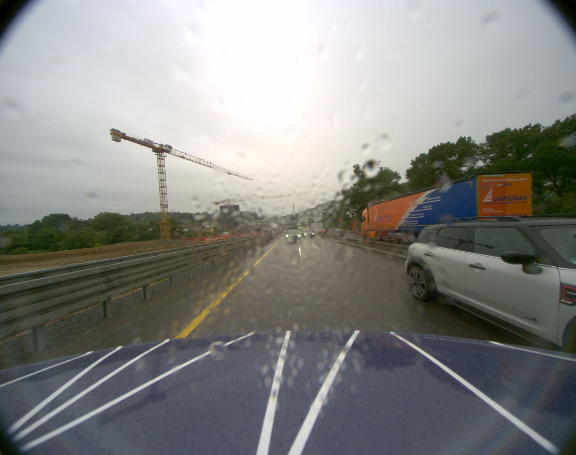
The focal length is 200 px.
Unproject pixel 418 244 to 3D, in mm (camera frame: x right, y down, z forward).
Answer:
(2938, 342, 4586)

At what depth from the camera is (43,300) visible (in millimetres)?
2855

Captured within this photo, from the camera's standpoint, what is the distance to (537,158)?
4273cm

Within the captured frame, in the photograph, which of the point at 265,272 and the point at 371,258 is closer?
the point at 265,272

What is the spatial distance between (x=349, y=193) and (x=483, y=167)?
34.4m

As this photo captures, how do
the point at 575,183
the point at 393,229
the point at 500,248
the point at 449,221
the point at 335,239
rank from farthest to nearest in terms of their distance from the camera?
the point at 575,183 > the point at 335,239 > the point at 393,229 > the point at 449,221 > the point at 500,248

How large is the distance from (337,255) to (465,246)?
886cm

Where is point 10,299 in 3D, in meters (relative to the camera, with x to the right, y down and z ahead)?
(-3.47, 0.86, 2.51)

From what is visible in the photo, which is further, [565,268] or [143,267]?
[143,267]

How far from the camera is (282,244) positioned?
2110cm

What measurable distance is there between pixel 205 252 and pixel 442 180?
211 ft

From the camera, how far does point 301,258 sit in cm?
1099

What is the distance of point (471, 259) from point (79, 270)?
16702mm

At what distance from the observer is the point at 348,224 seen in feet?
243

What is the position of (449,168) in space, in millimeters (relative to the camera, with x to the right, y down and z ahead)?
(40754, -15612, 51351)

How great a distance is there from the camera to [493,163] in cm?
4963

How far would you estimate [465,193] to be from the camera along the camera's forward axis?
34.2ft

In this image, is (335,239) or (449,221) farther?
(335,239)

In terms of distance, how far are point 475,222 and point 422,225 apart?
4.06 meters

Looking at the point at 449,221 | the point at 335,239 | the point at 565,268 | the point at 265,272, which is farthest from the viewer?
the point at 335,239

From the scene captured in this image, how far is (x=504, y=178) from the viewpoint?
29.2ft

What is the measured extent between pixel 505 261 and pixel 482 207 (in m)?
8.18

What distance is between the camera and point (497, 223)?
8980 mm
